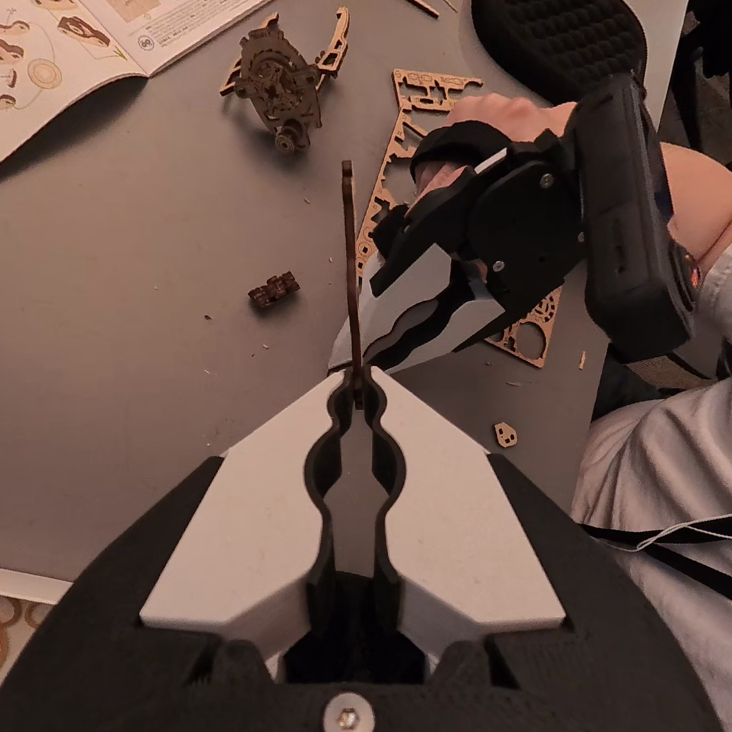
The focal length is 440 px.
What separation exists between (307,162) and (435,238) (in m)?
0.144

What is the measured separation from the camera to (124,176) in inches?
10.60

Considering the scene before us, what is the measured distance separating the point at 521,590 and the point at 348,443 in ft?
0.760

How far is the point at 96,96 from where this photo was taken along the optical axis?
0.272 m

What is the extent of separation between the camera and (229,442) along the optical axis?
26.4cm

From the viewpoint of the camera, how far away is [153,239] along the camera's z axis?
10.60 inches

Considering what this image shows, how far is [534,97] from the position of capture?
1.355 feet

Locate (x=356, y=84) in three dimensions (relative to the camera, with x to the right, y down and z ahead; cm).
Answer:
(-0.7, -20.0, 34.3)

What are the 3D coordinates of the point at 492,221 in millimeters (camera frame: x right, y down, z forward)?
(58, -65, 212)

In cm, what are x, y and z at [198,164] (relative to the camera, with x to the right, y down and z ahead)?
(-10.3, -12.2, 28.8)

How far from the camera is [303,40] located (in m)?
0.331

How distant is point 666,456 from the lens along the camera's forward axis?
381mm

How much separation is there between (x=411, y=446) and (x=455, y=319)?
17.0 cm

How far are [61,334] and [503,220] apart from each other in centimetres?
23.6

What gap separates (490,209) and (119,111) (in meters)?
0.225

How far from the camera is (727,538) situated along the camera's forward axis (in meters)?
0.304

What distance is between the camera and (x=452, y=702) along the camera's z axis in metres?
0.048
